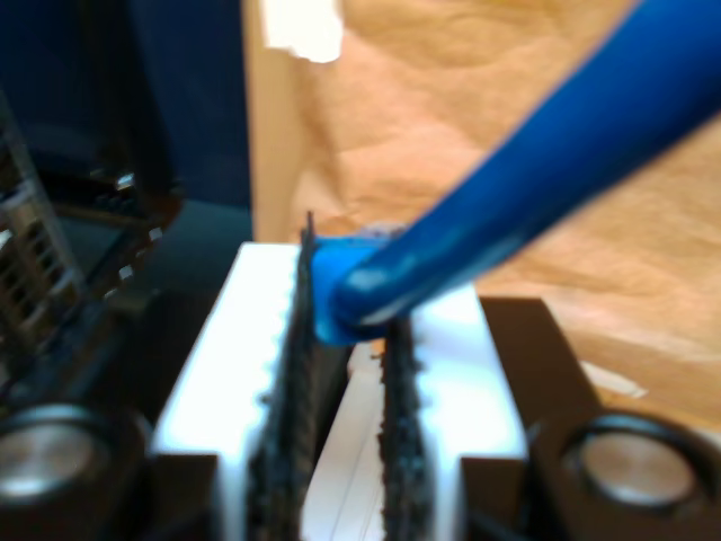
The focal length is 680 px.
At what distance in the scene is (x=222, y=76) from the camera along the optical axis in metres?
0.50

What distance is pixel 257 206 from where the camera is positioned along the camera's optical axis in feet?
1.69

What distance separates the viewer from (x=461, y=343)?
8.3cm

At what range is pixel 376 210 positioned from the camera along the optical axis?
1.502 feet

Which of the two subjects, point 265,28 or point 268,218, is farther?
point 268,218

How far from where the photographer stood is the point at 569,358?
0.271ft

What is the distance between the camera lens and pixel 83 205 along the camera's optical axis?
1.861 ft

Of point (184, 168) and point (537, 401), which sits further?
point (184, 168)

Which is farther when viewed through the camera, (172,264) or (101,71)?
(172,264)

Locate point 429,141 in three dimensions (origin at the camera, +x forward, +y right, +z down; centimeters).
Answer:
(42.2, 3.7, -7.8)

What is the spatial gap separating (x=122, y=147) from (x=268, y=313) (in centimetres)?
48.2

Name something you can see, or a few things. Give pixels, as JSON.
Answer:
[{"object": "cable", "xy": [528, 193]}]

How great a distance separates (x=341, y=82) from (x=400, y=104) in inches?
1.50

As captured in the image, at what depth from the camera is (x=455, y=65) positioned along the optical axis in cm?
39.3

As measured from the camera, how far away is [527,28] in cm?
36.9

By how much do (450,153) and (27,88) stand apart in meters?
0.33

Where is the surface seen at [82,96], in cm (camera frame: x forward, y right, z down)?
(50.7, -21.0, -12.6)

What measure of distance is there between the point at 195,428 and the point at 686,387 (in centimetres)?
46.1
